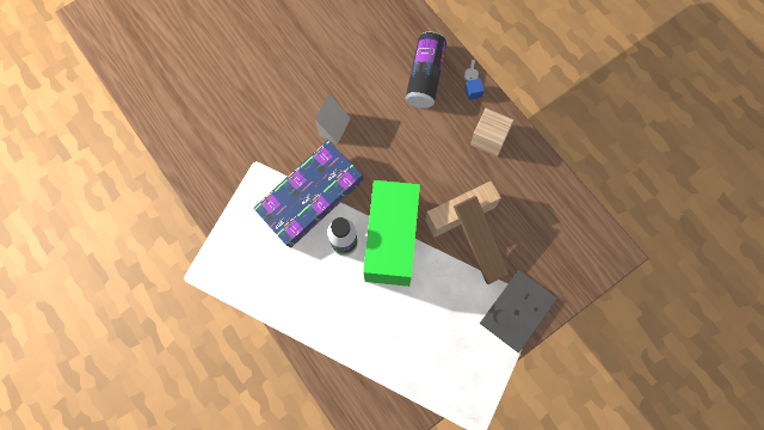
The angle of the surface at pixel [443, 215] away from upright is 90°.
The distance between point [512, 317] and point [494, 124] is 330 millimeters.
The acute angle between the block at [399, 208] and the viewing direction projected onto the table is 7°.
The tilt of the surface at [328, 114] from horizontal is 62°.
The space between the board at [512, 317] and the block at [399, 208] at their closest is 131 millimeters.
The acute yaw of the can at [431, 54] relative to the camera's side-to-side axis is 78°.
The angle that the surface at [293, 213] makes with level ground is 8°.
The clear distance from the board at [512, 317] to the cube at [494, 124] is 210 millimeters.
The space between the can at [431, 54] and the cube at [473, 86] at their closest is 50 millimeters.
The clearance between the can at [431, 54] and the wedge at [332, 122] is 107 millimeters.
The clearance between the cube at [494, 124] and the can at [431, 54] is 89 millimeters.
